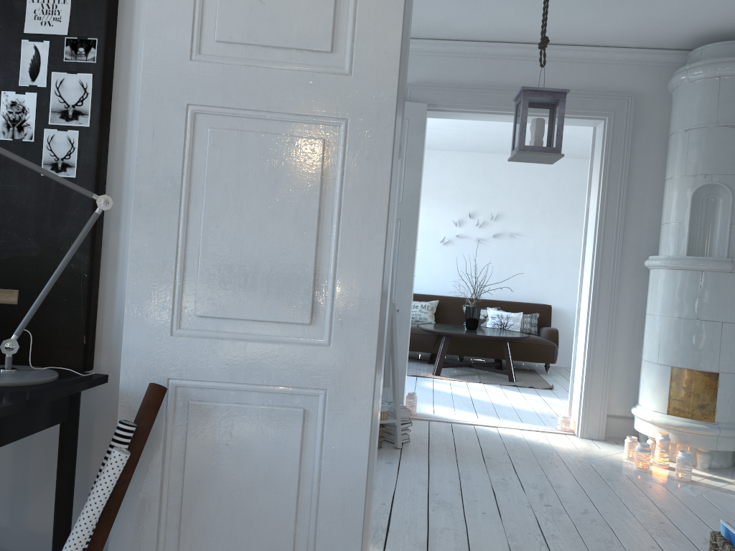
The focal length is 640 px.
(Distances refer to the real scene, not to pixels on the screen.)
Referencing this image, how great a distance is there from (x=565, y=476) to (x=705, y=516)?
73 centimetres

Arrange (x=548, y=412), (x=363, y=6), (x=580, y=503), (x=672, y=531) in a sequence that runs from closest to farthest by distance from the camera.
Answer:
(x=363, y=6) → (x=672, y=531) → (x=580, y=503) → (x=548, y=412)

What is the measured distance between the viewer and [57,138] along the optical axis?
179 centimetres

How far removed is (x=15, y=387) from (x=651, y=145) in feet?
14.5

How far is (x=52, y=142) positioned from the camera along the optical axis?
5.89 ft

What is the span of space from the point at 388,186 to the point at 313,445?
2.36ft

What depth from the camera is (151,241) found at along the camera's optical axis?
1656mm

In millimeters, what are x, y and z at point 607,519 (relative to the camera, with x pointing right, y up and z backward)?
(1149, -1110, -3044)

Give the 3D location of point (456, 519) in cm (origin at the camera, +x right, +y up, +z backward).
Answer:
(41, -106, -289)

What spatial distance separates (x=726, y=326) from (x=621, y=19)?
6.72 feet

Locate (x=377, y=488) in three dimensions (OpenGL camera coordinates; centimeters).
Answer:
(5, -102, -322)

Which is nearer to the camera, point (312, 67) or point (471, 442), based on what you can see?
point (312, 67)

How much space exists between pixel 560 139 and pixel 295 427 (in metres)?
2.05

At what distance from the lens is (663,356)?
164 inches

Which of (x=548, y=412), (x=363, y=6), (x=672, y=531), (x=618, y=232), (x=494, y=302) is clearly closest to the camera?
(x=363, y=6)

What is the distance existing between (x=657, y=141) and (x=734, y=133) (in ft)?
2.10

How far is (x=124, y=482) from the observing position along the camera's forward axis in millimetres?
1563

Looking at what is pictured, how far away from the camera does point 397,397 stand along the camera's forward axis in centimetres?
401

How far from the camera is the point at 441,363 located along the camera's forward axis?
275 inches

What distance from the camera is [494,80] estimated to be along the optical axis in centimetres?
470

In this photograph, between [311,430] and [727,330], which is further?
[727,330]

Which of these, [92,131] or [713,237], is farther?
[713,237]

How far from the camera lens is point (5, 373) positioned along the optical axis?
154 cm
